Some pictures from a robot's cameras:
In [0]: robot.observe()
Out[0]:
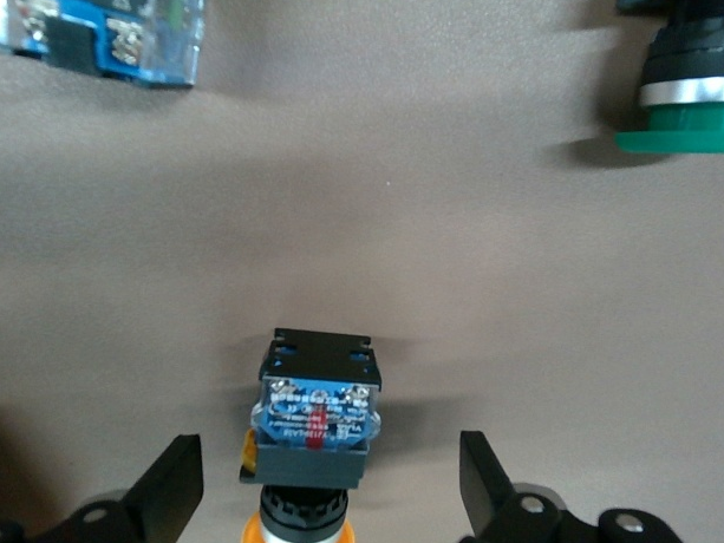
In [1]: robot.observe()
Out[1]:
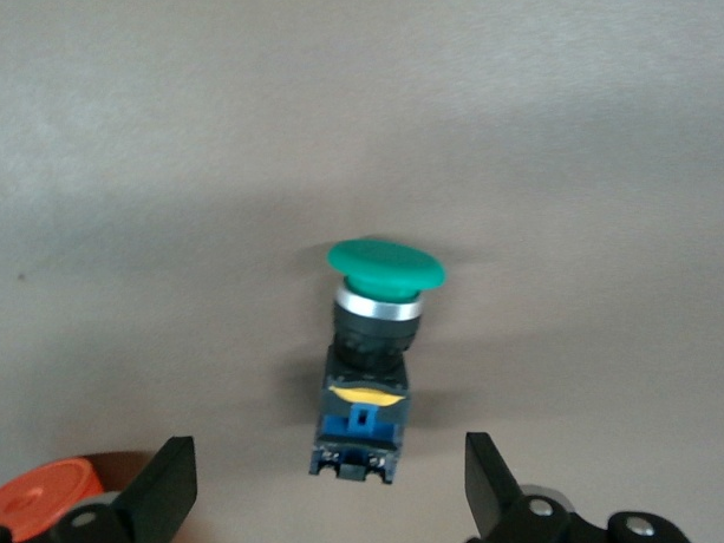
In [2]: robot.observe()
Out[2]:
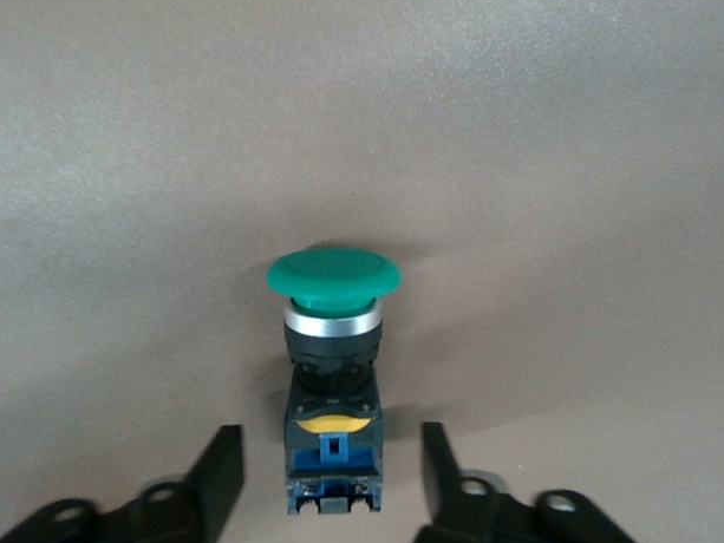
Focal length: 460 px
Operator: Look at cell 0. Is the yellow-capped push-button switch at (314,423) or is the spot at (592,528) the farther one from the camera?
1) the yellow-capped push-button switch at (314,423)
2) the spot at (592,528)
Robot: 1
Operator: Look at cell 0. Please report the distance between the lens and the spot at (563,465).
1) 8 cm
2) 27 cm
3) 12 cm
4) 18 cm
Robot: 4
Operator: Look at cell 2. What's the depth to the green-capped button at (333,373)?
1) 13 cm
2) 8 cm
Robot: 1
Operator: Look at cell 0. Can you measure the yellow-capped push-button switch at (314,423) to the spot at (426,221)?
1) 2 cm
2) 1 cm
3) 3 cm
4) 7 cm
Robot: 4
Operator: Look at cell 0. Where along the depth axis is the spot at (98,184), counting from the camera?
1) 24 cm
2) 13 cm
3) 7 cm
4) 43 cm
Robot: 2
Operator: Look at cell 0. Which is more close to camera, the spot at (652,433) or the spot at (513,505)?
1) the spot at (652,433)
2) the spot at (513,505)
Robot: 2
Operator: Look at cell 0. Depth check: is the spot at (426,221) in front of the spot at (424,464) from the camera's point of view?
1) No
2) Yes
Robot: 2
